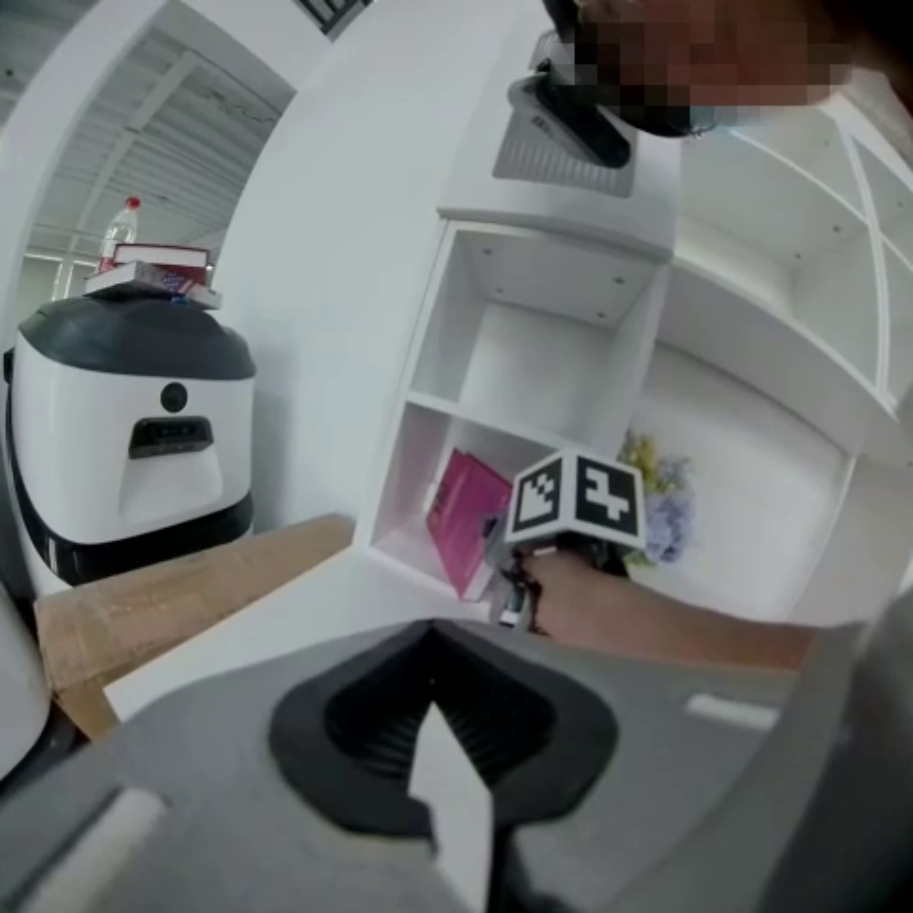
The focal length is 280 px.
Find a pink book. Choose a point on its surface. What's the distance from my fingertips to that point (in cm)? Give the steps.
Where the fingertips would meet: pixel (435, 613), depth ≈ 11.0 cm
Pink book: pixel (473, 492), depth ≈ 44.4 cm
Forward = object depth − fingertip depth = 44.4 − 11.0 = 33.4 cm
Right of the fingertips ≈ 8.2 cm
Down from the fingertips ≈ -3.8 cm
Distance = √(forward² + right² + down²) = √(33.4² + 8.2² + (-3.8)²) = 34.6 cm
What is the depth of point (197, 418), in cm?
47.2
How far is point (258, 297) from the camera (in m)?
0.772
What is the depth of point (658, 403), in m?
0.439
